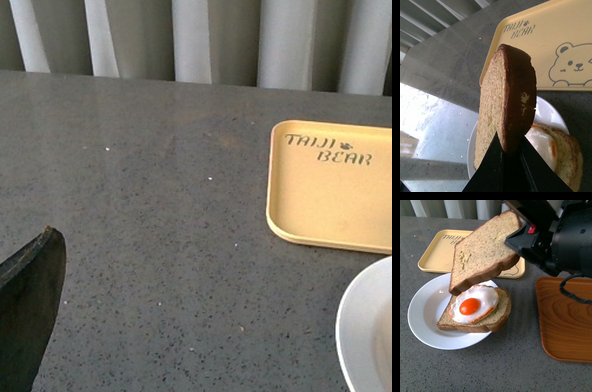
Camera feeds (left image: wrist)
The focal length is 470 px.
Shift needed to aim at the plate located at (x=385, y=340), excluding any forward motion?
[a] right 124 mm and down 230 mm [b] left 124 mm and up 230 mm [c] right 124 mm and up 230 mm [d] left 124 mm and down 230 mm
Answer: a
